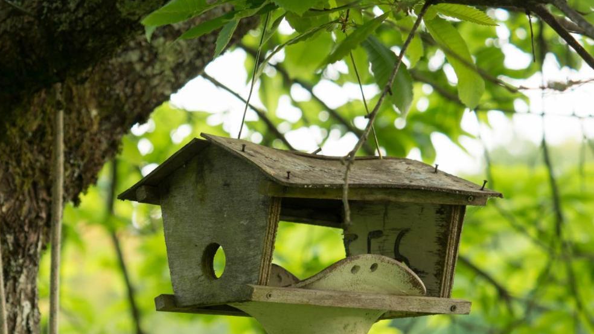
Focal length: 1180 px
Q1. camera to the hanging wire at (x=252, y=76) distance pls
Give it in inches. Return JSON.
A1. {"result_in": 38.1}

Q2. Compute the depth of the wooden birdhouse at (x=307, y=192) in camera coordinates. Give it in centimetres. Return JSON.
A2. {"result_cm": 96.0}

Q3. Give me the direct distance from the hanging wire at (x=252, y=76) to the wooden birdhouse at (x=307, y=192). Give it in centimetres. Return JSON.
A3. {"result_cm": 10.6}

